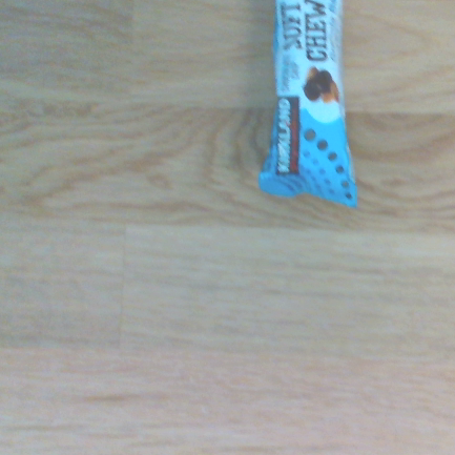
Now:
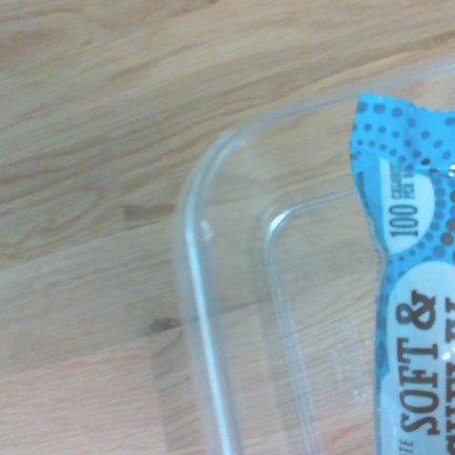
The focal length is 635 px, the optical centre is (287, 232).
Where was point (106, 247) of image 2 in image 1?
out of view
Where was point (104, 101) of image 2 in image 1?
out of view
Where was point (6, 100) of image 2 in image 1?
out of view
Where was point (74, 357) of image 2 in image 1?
out of view
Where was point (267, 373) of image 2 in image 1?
out of view
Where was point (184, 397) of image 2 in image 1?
out of view
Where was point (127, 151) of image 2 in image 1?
out of view
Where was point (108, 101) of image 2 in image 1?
out of view
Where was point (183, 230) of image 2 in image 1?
out of view
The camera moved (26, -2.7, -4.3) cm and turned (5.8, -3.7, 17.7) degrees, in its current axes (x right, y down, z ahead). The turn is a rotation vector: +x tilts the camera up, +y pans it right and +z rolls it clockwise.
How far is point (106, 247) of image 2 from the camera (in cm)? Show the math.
In image 1: out of view, so can't triangulate
Depth by eye ≈ 30.7 cm
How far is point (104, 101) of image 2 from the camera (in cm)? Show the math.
In image 1: out of view, so can't triangulate
Depth by eye ≈ 32.3 cm
